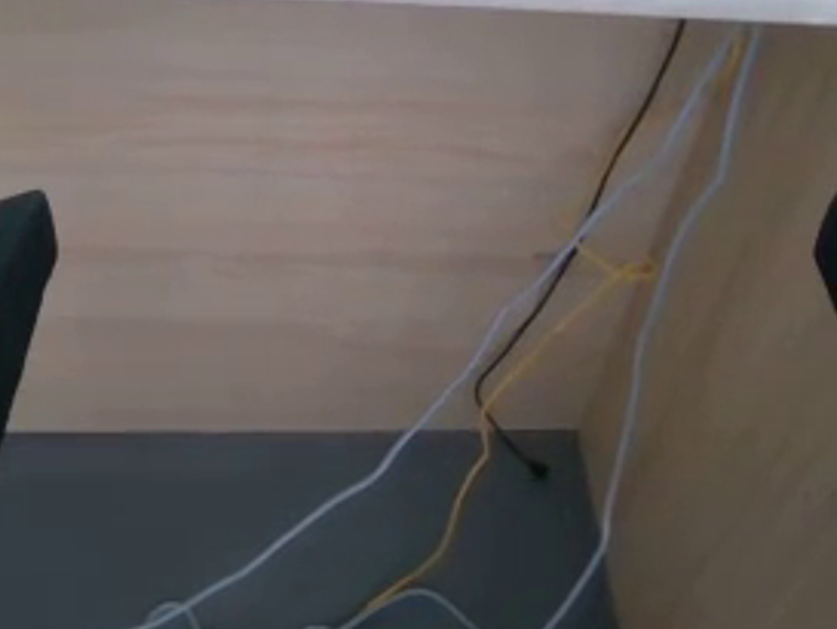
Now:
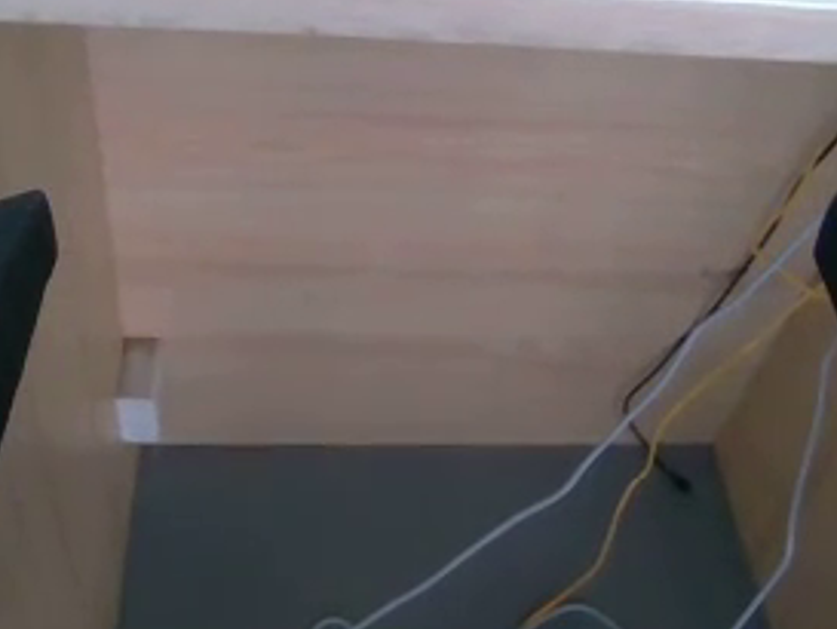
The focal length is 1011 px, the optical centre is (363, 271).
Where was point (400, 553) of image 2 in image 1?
[245, 536]
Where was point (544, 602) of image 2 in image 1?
[386, 586]
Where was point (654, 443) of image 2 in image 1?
[515, 429]
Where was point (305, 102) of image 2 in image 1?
[91, 83]
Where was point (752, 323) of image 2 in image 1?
[591, 307]
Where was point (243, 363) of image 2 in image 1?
[84, 346]
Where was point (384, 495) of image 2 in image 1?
[237, 479]
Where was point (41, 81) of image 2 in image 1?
out of view
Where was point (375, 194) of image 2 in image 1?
[181, 175]
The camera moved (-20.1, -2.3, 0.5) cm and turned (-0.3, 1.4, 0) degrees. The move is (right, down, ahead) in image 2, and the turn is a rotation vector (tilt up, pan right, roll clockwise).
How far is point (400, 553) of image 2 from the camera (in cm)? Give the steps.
Match in image 1: (245, 536)
Lens distortion: small
With the camera's turn undone = (245, 536) rotated by (0.3, -1.4, 0) degrees = (220, 531)
Parallax in x = 220 - 400 = -180 px
Pixels from centre = 220 - 363 = -143 px
Depth = (focal length * move right - pixels from centre * move ahead) / parallax = (1011 * (-20.1) - (-143) * 0.5) / (-180) = (-20321.1 - (-71.5)) / (-180) = -20249.6 / (-180) = 112.5 cm
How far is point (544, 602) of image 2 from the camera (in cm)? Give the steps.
Match in image 1: (386, 586)
Lens distortion: small
With the camera's turn undone = (386, 586) rotated by (0.3, -1.4, 0) degrees = (361, 580)
Parallax in x = 361 - 544 = -183 px
Pixels from centre = 361 - 363 = -2 px
Depth = (focal length * move right - pixels from centre * move ahead) / parallax = (1011 * (-20.1) - (-2) * 0.5) / (-183) = (-20321.1 - (-1)) / (-183) = -20320.1 / (-183) = 111.0 cm
